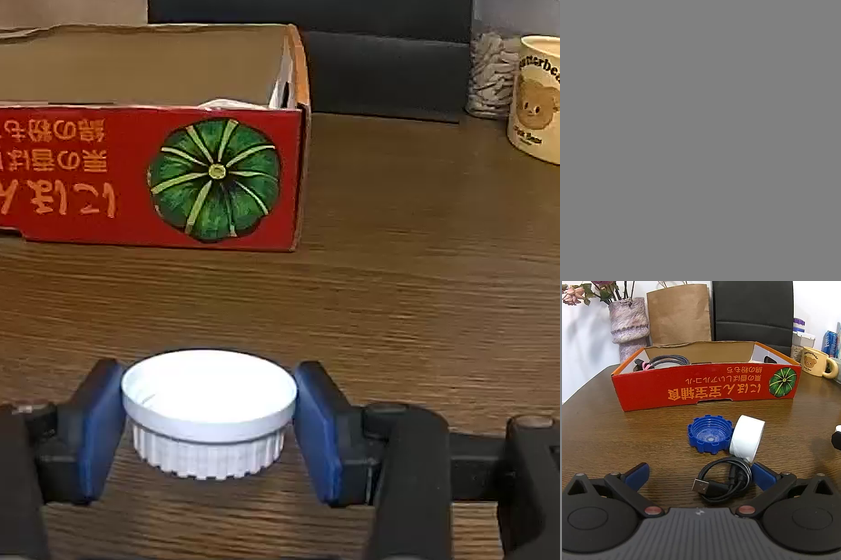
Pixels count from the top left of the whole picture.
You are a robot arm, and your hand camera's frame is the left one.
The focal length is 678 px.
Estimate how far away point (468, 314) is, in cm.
26.6
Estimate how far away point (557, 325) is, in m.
0.26
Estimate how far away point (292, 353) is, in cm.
24.5
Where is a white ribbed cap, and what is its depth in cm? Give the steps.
Location: (209, 411)
Endpoints: (126, 415), (293, 415)
Size in pixels = 293 - 126 = 167 px
Physical size ≈ 3.2 cm
Depth = focal length · physical size / size in pixels = 678 · 3.2 / 167 = 13.0 cm
